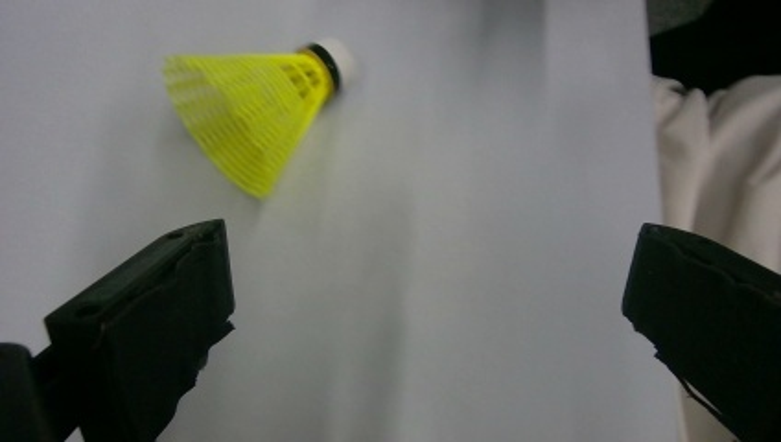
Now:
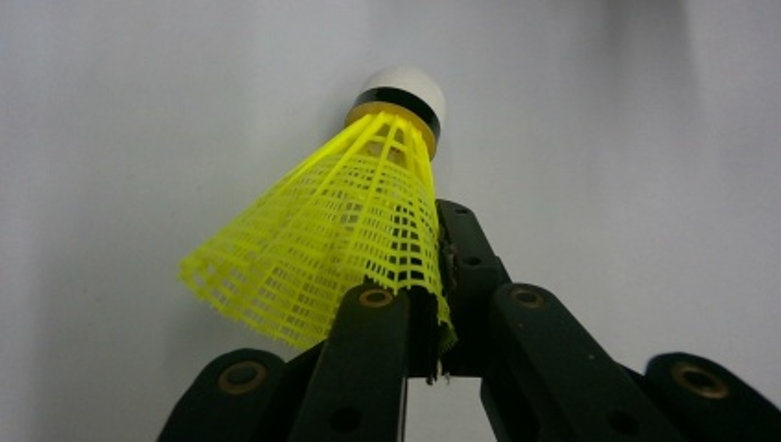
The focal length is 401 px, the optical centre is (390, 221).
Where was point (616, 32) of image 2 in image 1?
[495, 31]
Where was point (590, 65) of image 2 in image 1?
[471, 50]
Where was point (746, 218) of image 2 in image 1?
[575, 166]
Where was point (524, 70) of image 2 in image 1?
[421, 48]
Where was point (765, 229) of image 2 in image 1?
[588, 176]
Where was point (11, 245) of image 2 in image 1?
[80, 108]
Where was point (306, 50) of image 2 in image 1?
[275, 20]
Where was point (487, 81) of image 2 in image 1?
[393, 52]
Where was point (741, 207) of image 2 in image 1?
[572, 158]
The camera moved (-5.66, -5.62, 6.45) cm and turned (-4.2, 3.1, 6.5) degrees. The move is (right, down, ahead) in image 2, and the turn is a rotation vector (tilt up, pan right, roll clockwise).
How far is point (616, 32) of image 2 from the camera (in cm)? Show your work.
In image 1: (495, 31)
Lens distortion: small
Corrected for the turn = (495, 31) rotated by (4.2, -3.1, -6.5) degrees = (451, -14)
Disparity in x = 451 − 616 = -165 px
Pixels from centre = 451 − 390 = 61 px
Depth = (focal length × move right − pixels from centre × move ahead) ÷ disparity = (401 × (-5.66) − 61 × 6.45) ÷ (-165) = (-2269.66 − 393.45) ÷ (-165) = -2663.11 ÷ (-165) = 16.1 cm
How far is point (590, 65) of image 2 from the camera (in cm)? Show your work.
In image 1: (471, 50)
Lens distortion: small
Corrected for the turn = (471, 50) rotated by (4.2, -3.1, -6.5) degrees = (429, 9)
Disparity in x = 429 − 590 = -161 px
Pixels from centre = 429 − 390 = 39 px
Depth = (focal length × move right − pixels from centre × move ahead) ÷ disparity = (401 × (-5.66) − 39 × 6.45) ÷ (-161) = (-2269.66 − 251.55) ÷ (-161) = -2521.21 ÷ (-161) = 15.7 cm
